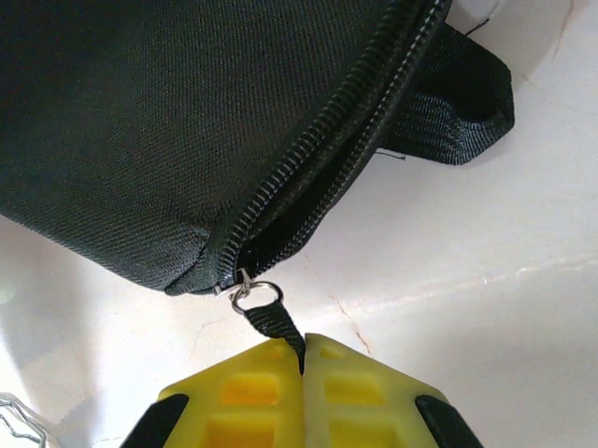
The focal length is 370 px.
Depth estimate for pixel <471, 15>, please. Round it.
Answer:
About 13cm.
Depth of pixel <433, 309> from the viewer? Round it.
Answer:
About 17cm.
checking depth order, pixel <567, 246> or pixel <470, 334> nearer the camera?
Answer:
Pixel <567, 246>.
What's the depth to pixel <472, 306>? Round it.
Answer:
About 16cm.
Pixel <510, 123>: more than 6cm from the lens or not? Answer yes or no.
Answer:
Yes.
